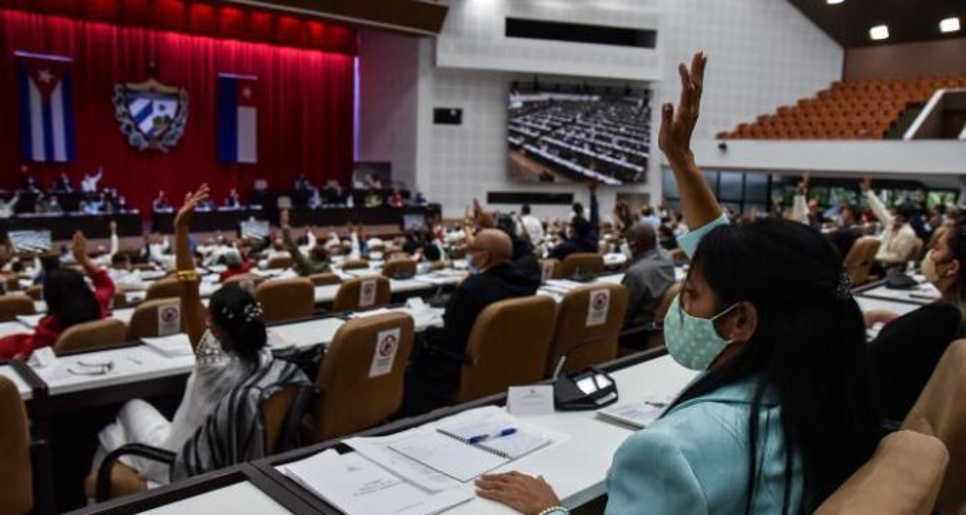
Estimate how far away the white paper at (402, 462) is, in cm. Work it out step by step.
Endpoints: (343, 441), (461, 484)
Real span ≈ 30.0 cm
Apparent span = √((461 − 343)² + (484 − 441)²) = 126 px
Focal length ≈ 760 px
Depth = focal length × real span / apparent span = 760 × 30.0 / 126 = 181.0 cm
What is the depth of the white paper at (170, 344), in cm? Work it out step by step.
Endpoints: (144, 345), (188, 338)
Real span ≈ 19.4 cm
Apparent span = √((188 − 144)² + (345 − 338)²) = 45 px
Depth = focal length × real span / apparent span = 760 × 19.4 / 45 = 327.6 cm
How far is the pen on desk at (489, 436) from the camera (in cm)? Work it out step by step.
Endpoints: (467, 441), (518, 429)
Real span ≈ 13.9 cm
Apparent span = √((518 − 467)² + (441 − 429)²) = 52 px
Depth = focal length × real span / apparent span = 760 × 13.9 / 52 = 203.2 cm
